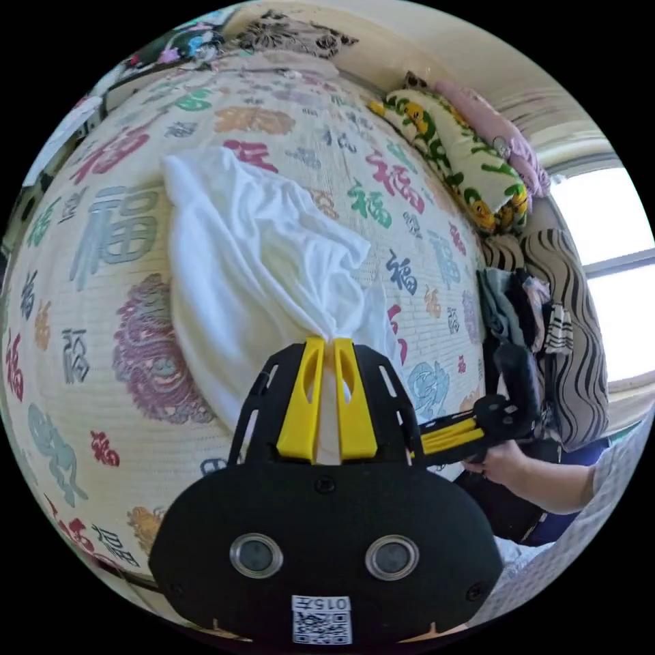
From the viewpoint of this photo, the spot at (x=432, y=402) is 370 millimetres away.
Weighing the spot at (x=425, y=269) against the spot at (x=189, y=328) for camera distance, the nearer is the spot at (x=189, y=328).
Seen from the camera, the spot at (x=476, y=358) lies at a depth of 524 millimetres.
